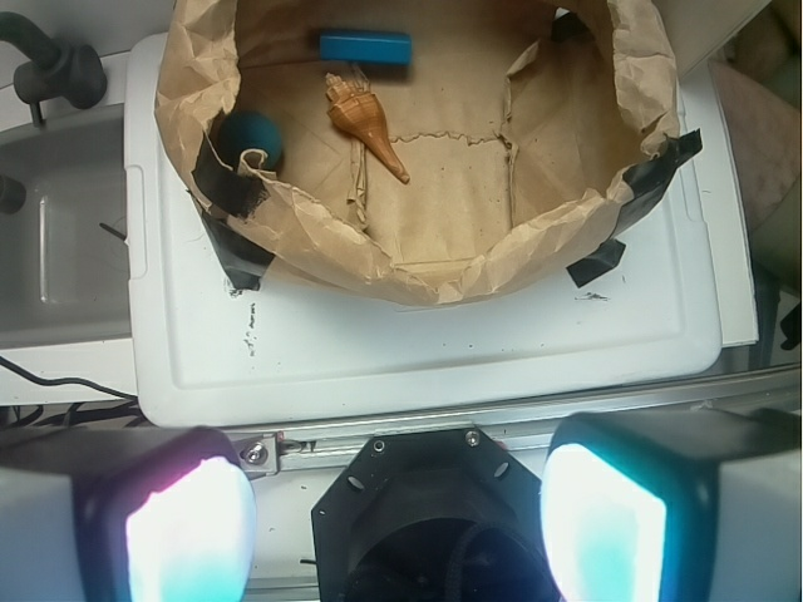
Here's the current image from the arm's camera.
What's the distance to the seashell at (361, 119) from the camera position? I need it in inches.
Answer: Its depth is about 10.6 in.
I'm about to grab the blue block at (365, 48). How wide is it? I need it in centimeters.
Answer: Approximately 2.2 cm.
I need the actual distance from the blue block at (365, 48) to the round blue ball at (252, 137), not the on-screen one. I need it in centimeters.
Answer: Roughly 9.6 cm in a straight line.
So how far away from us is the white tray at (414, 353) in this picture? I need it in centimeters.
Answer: The white tray at (414, 353) sits about 28.3 cm away.
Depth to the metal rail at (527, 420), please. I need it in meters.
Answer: 0.279 m, roughly.
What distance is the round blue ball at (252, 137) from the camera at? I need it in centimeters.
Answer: Its depth is about 27.2 cm.
